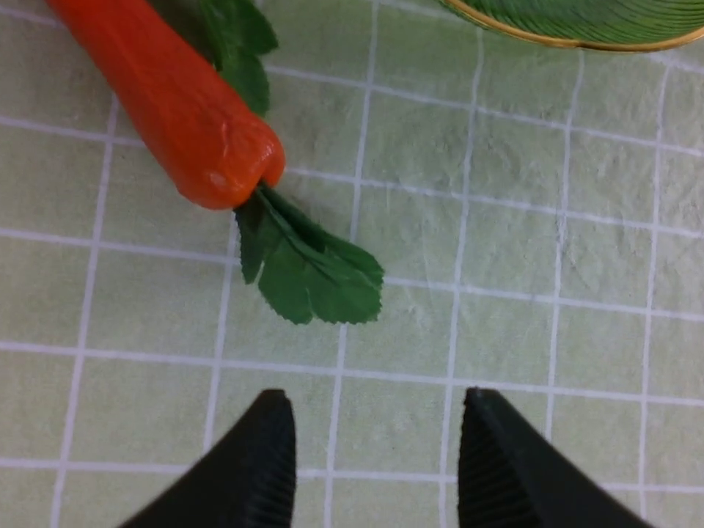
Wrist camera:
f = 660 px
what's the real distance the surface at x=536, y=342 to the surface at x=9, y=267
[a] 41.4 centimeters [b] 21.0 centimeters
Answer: b
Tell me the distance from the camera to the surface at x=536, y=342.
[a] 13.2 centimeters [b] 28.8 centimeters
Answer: b
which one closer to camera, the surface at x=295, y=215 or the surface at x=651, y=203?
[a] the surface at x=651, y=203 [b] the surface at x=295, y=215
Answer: b
